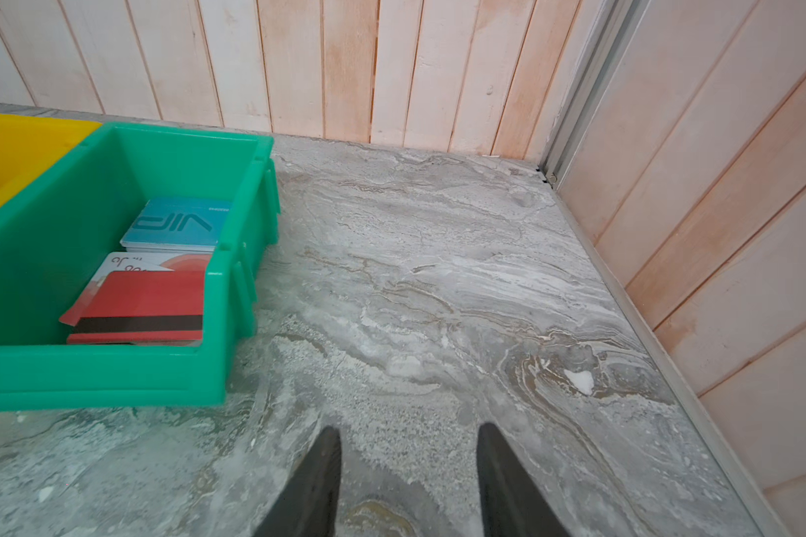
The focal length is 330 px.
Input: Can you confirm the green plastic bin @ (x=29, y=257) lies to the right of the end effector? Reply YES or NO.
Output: NO
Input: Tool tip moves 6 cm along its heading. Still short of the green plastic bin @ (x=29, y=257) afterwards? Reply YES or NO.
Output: YES
